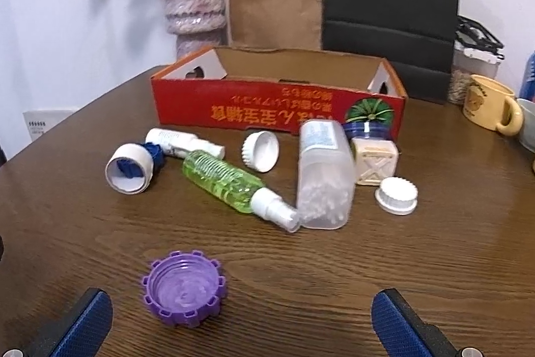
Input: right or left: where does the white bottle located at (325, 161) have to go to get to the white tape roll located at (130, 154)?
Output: left
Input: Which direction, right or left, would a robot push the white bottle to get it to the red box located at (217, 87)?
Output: left
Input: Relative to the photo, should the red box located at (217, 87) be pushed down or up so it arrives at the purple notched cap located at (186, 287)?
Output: down
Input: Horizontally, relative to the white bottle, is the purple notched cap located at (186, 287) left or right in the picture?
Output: left
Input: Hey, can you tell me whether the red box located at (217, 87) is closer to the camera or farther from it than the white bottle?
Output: farther
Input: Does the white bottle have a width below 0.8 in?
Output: No
